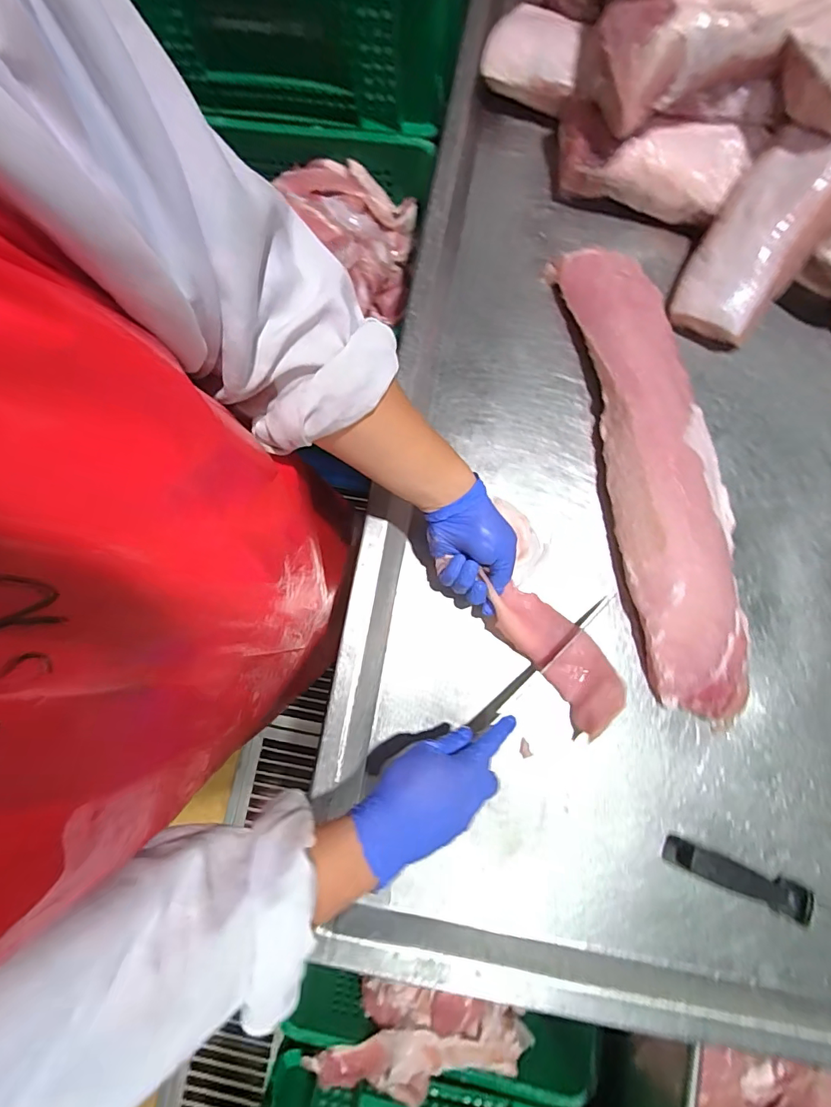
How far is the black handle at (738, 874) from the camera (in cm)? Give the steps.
Opposite edges: (664, 842), (813, 910)
Physical size ≈ 15.7 cm
Apparent size = √((813 - 664)² + (910 - 842)²) = 164 px
Focal length ≈ 470 px
Depth = focal length × physical size / apparent size = 470 × 15.7 / 164 = 45.0 cm
